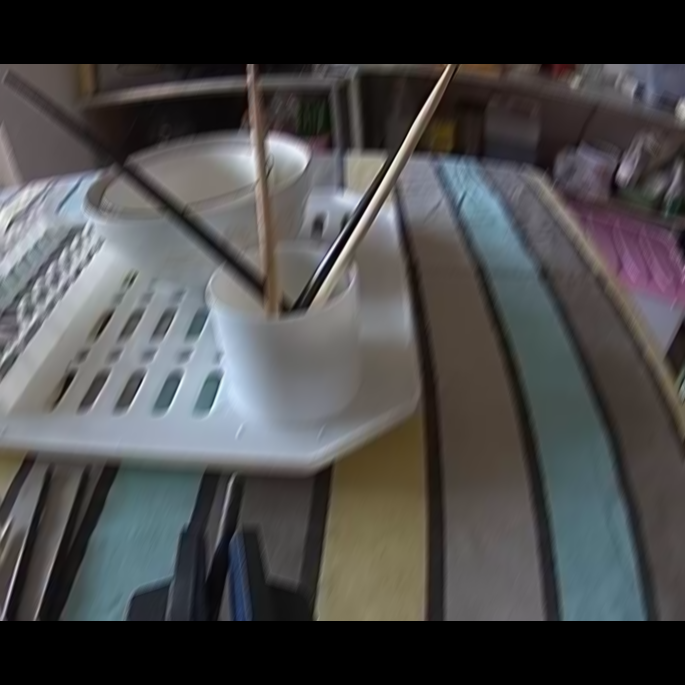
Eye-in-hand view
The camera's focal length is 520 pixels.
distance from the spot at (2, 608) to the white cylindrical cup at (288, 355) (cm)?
16.7 cm.
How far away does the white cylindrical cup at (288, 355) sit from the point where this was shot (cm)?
21.6 cm.
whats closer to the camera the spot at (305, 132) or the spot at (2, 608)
The spot at (2, 608).
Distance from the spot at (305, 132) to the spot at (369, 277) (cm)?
99.6 cm.
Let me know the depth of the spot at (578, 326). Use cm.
32.7 cm.
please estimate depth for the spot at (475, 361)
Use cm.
29.8 cm.
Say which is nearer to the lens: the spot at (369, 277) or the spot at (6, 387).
The spot at (6, 387).
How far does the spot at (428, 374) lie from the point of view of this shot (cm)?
28.8 cm.
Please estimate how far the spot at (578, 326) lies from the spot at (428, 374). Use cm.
12.4 cm.
